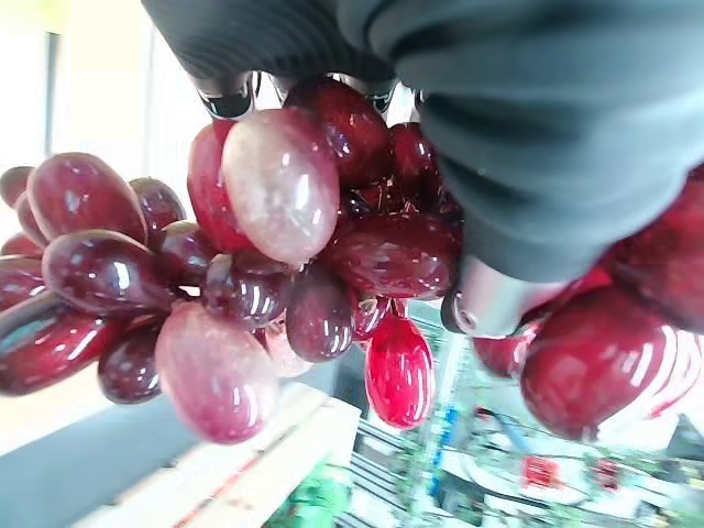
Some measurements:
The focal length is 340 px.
Q1. Depth ordering question: the point at <264, 178> in front of the point at <245, 85> relative to the camera?
A1. yes

Q2. What is the distance between the point at <232, 252> and the point at <264, 178>, measured point to point? Tell me briefly.
A2. approx 1 inch

Q3. Compared with the point at <415, 220>, is the point at <653, 195> closer to the camera?
A3. yes

Q4. How far would I have to move to get from the point at <653, 195> to the point at <380, 344> in a straight line? Tell me briefly.
A4. About 3 inches.

Q5. How far away does the point at <380, 344> sit from the point where this was shot? Answer in a sentence.
A5. It's about 5 inches away.

Q6. What's the distance from my viewpoint to the point at <308, 90>? Tell me briefly.
A6. Roughly 3 inches.

